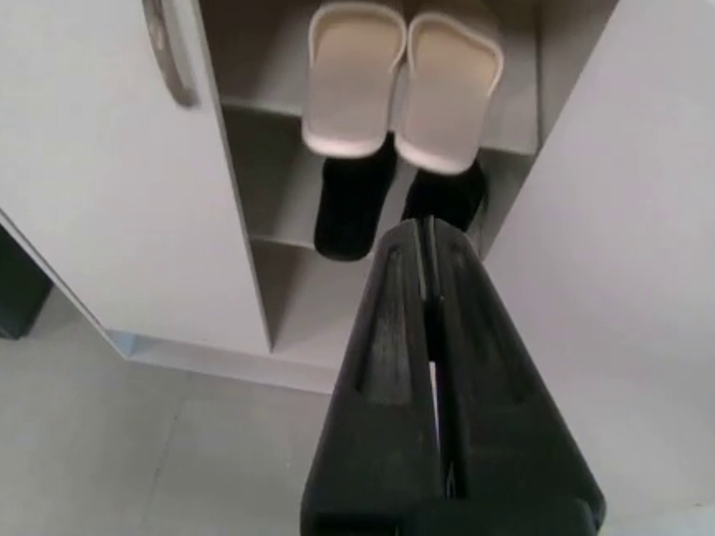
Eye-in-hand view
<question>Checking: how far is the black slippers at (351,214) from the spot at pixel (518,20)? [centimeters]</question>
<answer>32.0 cm</answer>
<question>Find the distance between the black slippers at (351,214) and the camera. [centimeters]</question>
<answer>75.0 cm</answer>
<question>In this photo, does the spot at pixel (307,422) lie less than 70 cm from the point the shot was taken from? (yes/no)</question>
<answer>No</answer>
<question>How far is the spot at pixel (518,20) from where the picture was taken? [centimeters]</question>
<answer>56.7 cm</answer>
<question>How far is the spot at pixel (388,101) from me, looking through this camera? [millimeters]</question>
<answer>537 mm</answer>
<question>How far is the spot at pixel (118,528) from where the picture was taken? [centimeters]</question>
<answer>85.8 cm</answer>
